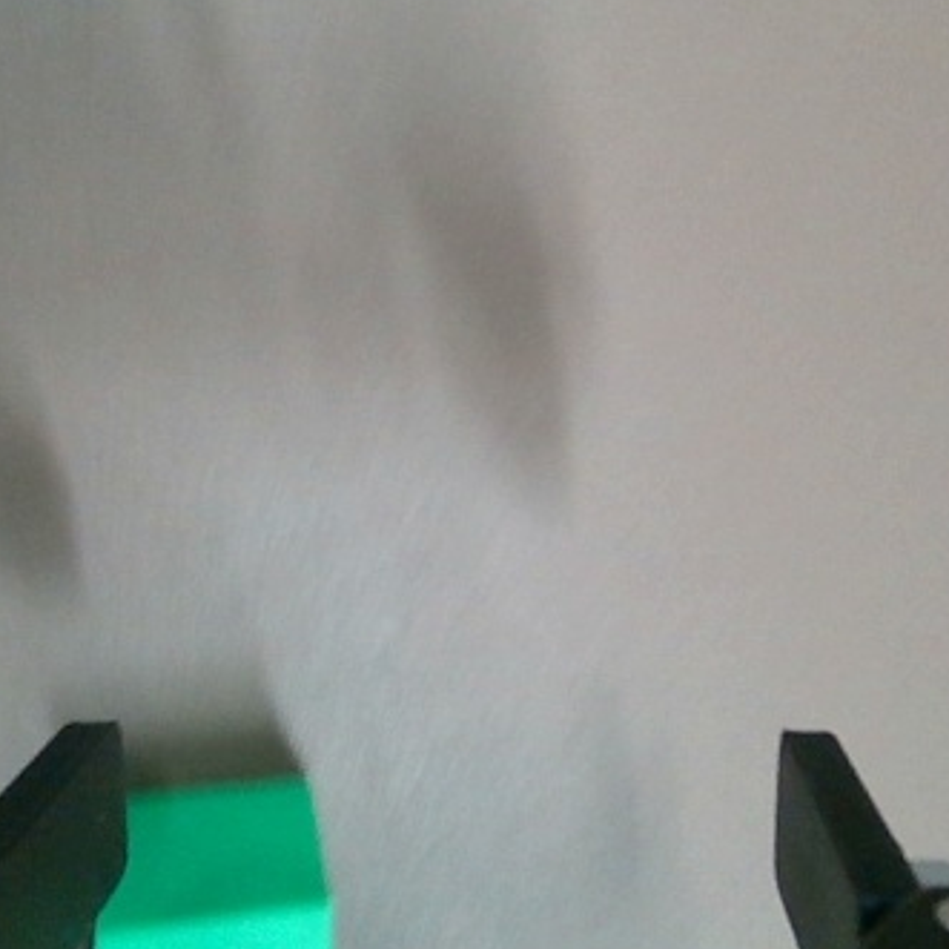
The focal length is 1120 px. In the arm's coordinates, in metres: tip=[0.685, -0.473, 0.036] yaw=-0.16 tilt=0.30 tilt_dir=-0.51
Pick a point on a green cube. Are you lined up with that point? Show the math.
Green cube: at (216, 921)
Going straight down, the gripper lands at: (403, 671)
Gap right in the image ≈ -0.036 m
Gap up in the image ≈ -0.020 m
Image right, in the arm's axes = (cos(yaw), sin(yaw)) = (cos(-0.16), sin(-0.16)) = (0.987, -0.159)
Image up, in the arm's axes = (-sin(yaw), cos(yaw)) = (0.159, 0.987)
Move = gap right × image right + gap up × image up = -0.036 × (0.987, -0.159) + (-0.020) × (0.159, 0.987) = (-0.039, -0.014) m
Target = tip + move = (0.685, -0.473) + (-0.039, -0.014) = (0.646, -0.487) m
Distance to move = √((-0.039)² + (-0.014)²) = 0.041 m
Lined up (within 0.02 m)? 0.041 ≥ 0.02, so no
